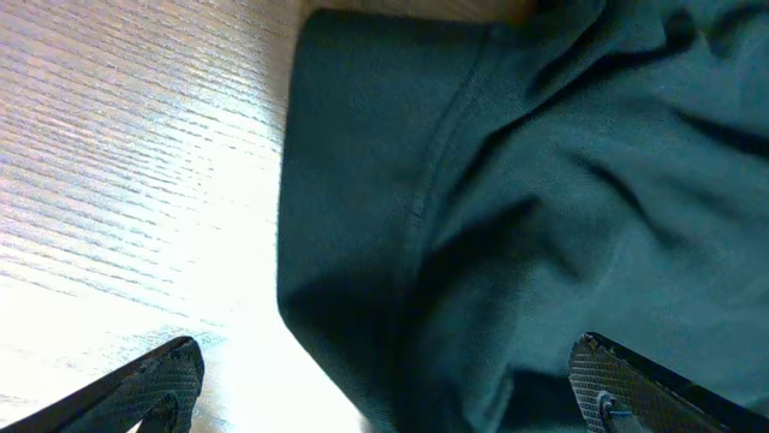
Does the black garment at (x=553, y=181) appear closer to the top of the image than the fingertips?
yes
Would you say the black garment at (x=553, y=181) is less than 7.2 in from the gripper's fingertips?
yes
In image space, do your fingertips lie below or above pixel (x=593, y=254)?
below
